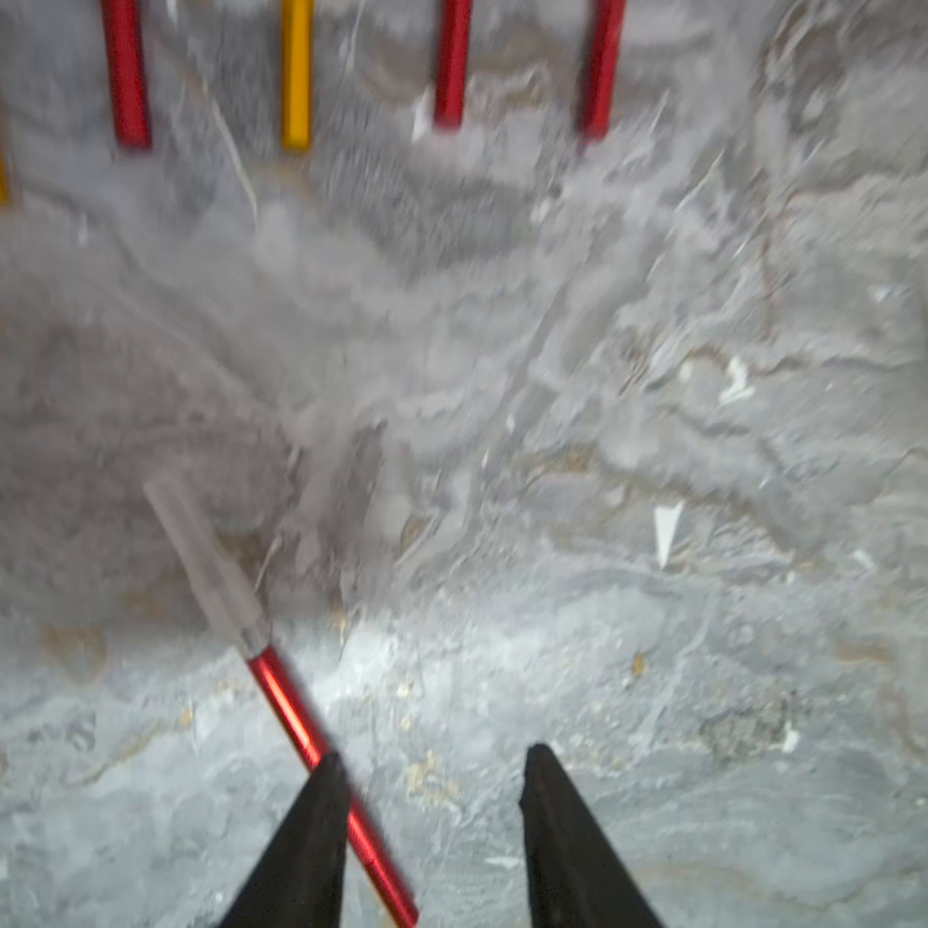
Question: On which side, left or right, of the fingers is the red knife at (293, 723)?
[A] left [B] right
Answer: [A] left

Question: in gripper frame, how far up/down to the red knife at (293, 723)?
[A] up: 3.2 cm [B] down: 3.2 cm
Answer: [B] down: 3.2 cm

